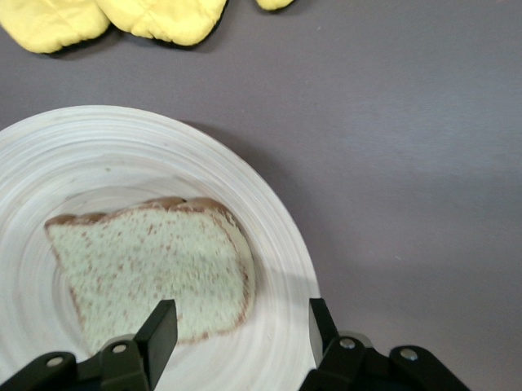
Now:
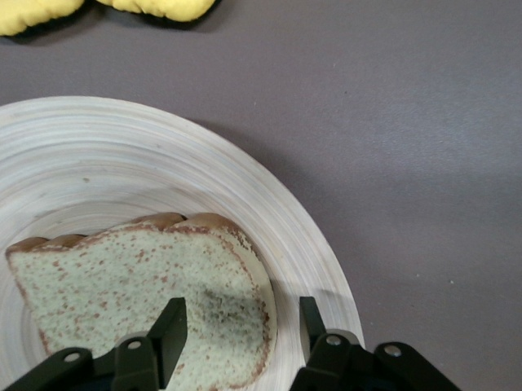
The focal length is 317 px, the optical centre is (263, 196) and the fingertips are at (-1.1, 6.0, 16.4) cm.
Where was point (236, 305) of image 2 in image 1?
[223, 267]
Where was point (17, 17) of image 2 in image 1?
[55, 40]
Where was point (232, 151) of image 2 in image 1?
[221, 149]
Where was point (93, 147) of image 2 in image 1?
[114, 144]
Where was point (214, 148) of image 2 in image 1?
[208, 147]
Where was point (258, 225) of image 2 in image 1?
[241, 207]
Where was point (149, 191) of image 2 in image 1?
[157, 179]
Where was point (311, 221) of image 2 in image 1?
[283, 207]
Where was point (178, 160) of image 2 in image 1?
[180, 155]
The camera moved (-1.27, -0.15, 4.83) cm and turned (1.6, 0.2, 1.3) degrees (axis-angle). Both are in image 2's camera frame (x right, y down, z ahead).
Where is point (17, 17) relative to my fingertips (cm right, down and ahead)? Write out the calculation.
In image 1: (55, 40)
Lens distortion: small
Without the rotation = (55, 40) rotated by (-1.6, -0.2, -1.3) degrees = (53, 55)
Shift in y = 55 - 17 = 38 px
Pixels from centre = 55 - 196 = -141 px
Depth = (focal length * move down - pixels from centre * move ahead) / shift = (317 * (-0.15) - (-141) * 4.83) / 38 = (-47.55 - (-681.03)) / 38 = 633.48 / 38 = 16.7 cm
Right of the camera ~ -13.1 cm
Down from the camera ~ -9.5 cm
Offset = (right, down, depth) - fingertips = (-13.1, -9.5, 16.7) - (-1.1, 6.0, 16.4) = (-12.0, -15.5, 0.3) cm
If I closed now, would that point be between the fingertips? no
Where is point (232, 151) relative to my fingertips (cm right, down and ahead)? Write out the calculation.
In image 1: (221, 149)
Lens distortion: small
Without the rotation = (221, 149) rotated by (-1.6, -0.2, -1.3) degrees = (219, 159)
Shift in x = 219 - 232 = -13 px
Pixels from centre = 219 - 263 = -44 px
Depth = (focal length * move right - pixels from centre * move ahead) / shift = (317 * (-1.27) - (-44) * 4.83) / (-13) = (-402.59 - (-212.52)) / (-13) = -190.07 / (-13) = 14.6 cm
Right of the camera = (x - centre x) * depth / focal length = (232 - 263) * 14.6 / 317 = -1.4 cm
Down from the camera = (y - centre y) * depth / focal length = (151 - 196) * 14.6 / 317 = -2.1 cm
Offset = (right, down, depth) - fingertips = (-1.4, -2.1, 14.6) - (-1.1, 6.0, 16.4) = (-0.3, -8.1, -1.8) cm
If I closed now, would that point be between the fingertips? no
